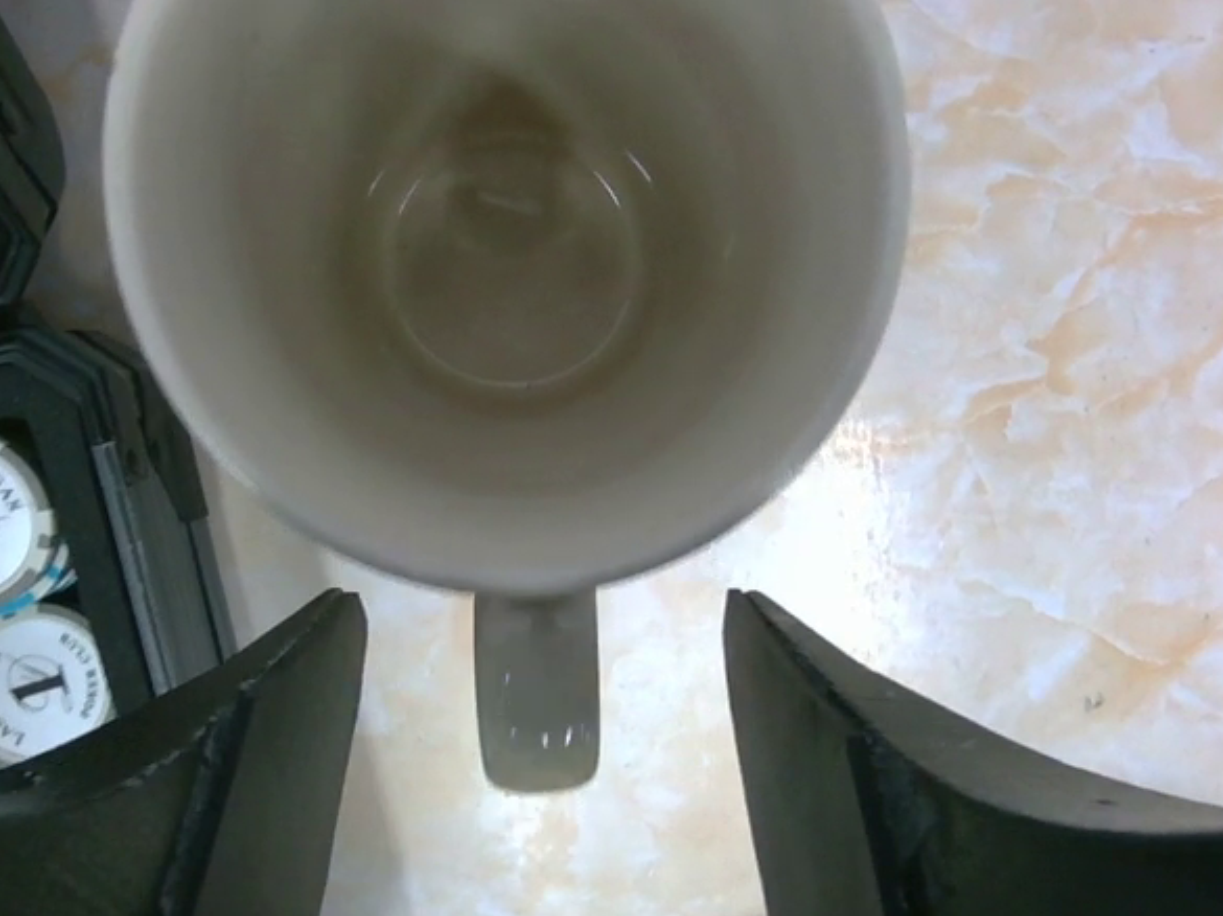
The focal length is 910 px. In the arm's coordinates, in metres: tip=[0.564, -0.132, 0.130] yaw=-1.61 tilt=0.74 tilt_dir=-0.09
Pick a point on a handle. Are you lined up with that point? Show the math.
Handle: pixel (536, 649)
Where the gripper would land if it went straight down: (541, 615)
Error right in the image ≈ -0.002 m
Error up in the image ≈ 0.002 m
Image right, in the arm's axes = (cos(yaw), sin(yaw)) = (cos(-1.61), sin(-1.61)) = (-0.039, -0.999)
Image up, in the arm's axes = (-sin(yaw), cos(yaw)) = (0.999, -0.039)
Move = error right * image right + error up * image up = -0.002 * (-0.039, -0.999) + 0.002 * (0.999, -0.039) = (0.002, 0.002) m
New position = tip + move = (0.564, -0.132) + (0.002, 0.002) = (0.566, -0.130) m
Length of the move = sqrt(0.002^2 + 0.002^2) = 0.003 m
Lined up (within 0.02 m)? 0.003 < 0.02, so yes
